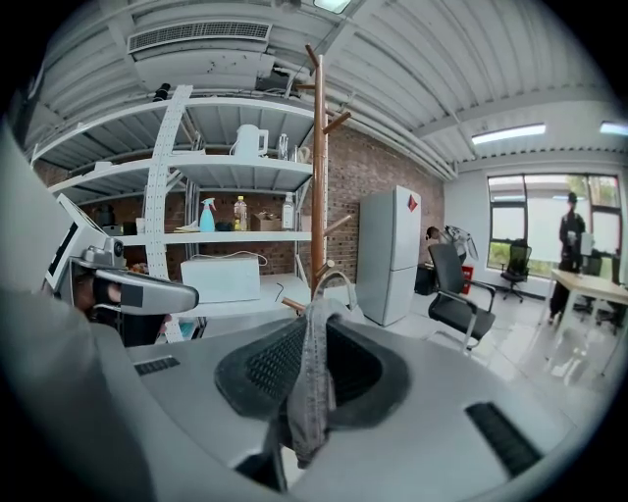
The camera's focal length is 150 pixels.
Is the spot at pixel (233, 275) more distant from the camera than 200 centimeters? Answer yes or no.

no

